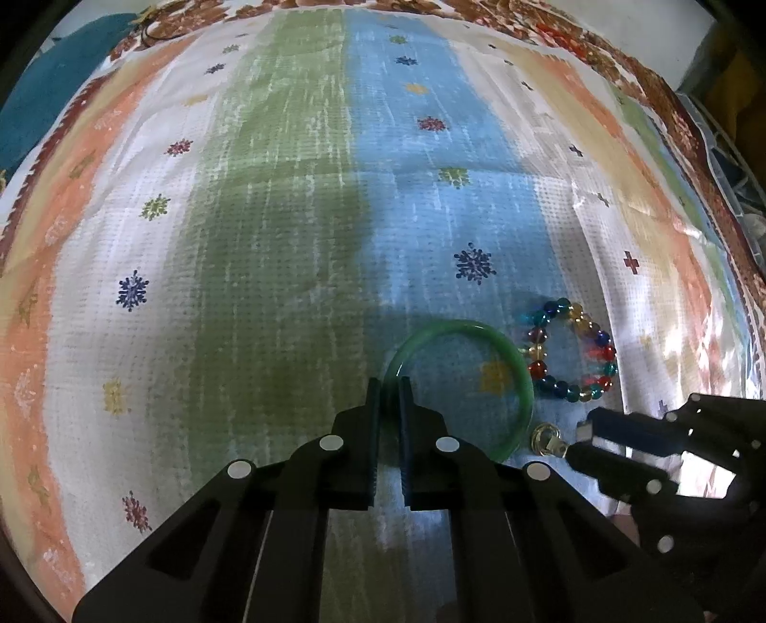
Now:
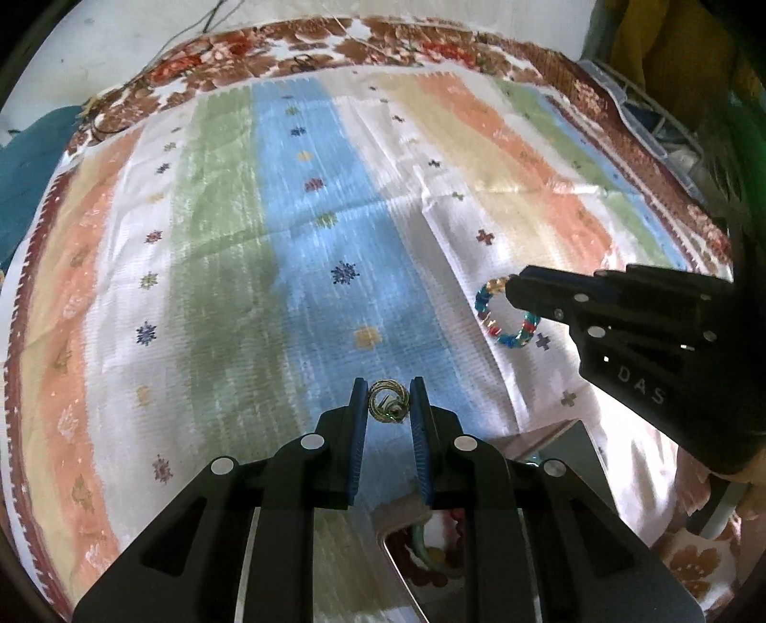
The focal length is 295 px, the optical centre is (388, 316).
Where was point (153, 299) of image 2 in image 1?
[154, 237]
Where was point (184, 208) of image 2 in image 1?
[232, 115]
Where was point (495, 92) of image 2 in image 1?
[609, 95]
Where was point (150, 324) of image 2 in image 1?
[141, 277]
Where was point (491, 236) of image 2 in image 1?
[636, 263]
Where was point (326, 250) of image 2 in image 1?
[450, 220]
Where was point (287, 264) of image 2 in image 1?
[387, 225]
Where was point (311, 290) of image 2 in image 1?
[420, 279]
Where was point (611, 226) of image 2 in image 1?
[709, 281]
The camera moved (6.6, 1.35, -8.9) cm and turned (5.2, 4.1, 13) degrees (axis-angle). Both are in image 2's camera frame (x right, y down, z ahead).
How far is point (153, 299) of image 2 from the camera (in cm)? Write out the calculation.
In image 1: (154, 237)
Lens distortion: too large to triangulate
Estimated depth ~ 20.7 cm
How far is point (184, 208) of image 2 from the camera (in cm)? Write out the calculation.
In image 1: (232, 115)
Lens distortion: too large to triangulate
Estimated depth ~ 25.1 cm
